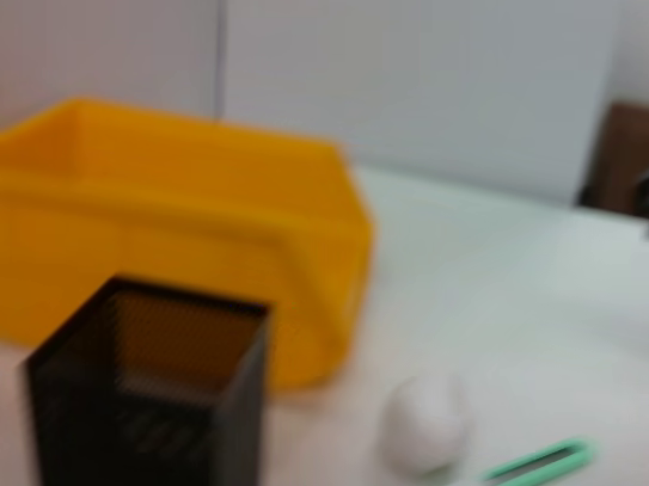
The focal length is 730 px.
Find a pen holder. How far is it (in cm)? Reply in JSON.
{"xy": [148, 395], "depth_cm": 25.2}
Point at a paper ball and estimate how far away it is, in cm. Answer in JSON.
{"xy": [426, 425], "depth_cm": 38.5}
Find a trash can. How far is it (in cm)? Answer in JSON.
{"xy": [181, 227], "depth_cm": 37.1}
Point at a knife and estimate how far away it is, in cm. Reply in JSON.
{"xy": [539, 465], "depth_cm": 39.9}
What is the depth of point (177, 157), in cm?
49.5
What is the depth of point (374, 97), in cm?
77.6
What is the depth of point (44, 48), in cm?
50.2
